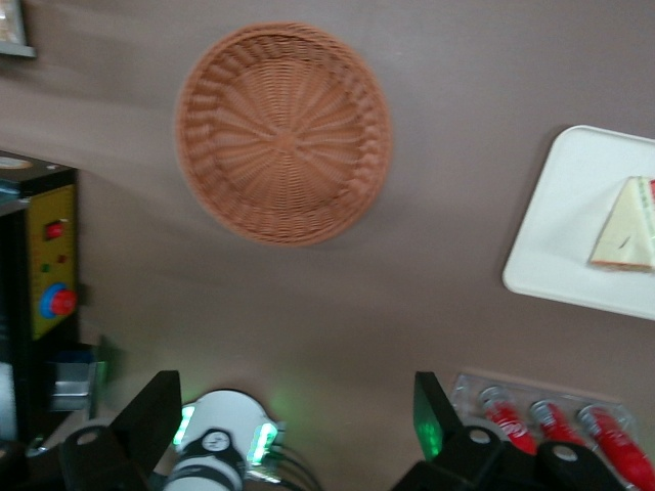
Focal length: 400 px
If I'm looking through this camera, how far away is the basket at (285, 134)? Answer in a sentence.
Seen from the camera, the basket at (285, 134) lies at a depth of 0.571 metres.

What distance separates the black control box at (46, 257) from the camera? Answer in a sentence.
The depth of the black control box at (46, 257) is 0.582 metres.

Which one is closer to the lens, the spot at pixel (145, 411) or the spot at pixel (204, 227), in this image? Answer in a sentence.
Of the spot at pixel (145, 411) and the spot at pixel (204, 227), nearest the camera position is the spot at pixel (145, 411).

Camera-to-sandwich at (626, 226) range? Answer in a sentence.
In this image, the depth of the sandwich at (626, 226) is roughly 0.601 metres.

From the camera, how far is the spot at pixel (412, 366)? Answer in a sentence.
From the viewpoint of this photo, the spot at pixel (412, 366) is 0.717 metres away.

Tell me how far into the scene the spot at pixel (489, 230) sits, measured from the camera. Answer in a sentence.
The camera is separated from the spot at pixel (489, 230) by 0.618 metres.

